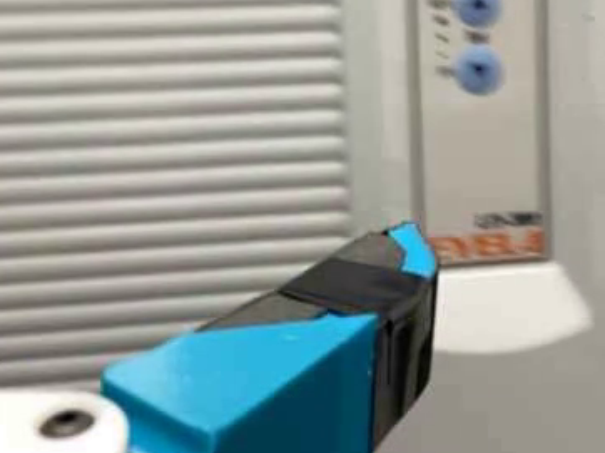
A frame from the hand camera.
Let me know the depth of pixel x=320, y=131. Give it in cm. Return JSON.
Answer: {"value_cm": 21.7}
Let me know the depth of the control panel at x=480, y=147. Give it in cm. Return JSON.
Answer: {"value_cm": 22.5}
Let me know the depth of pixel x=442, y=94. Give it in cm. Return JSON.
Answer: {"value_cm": 22.1}
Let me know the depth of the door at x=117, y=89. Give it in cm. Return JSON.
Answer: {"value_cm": 21.0}
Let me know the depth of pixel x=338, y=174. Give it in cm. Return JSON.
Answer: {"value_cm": 22.0}
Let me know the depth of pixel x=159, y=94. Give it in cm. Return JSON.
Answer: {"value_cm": 21.1}
